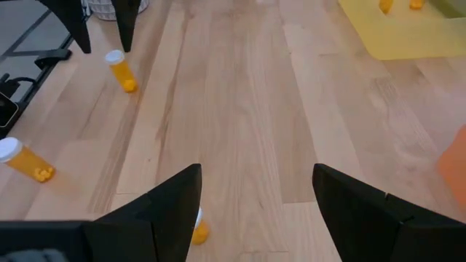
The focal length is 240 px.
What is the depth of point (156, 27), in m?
0.478
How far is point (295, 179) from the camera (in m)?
0.263
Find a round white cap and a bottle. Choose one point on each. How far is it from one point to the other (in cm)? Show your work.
Round white cap: at (10, 144), depth ≈ 23.9 cm
Bottle: at (18, 156), depth ≈ 24.2 cm
Gap in the image plane ≈ 1.4 cm
Depth gap = 24.2 - 23.9 = 0.3 cm
Total distance = sqrt(gap in the image plane^2 + depth gap^2) = sqrt(1.4^2 + 0.3^2) = 1.4 cm
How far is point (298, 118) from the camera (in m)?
0.314
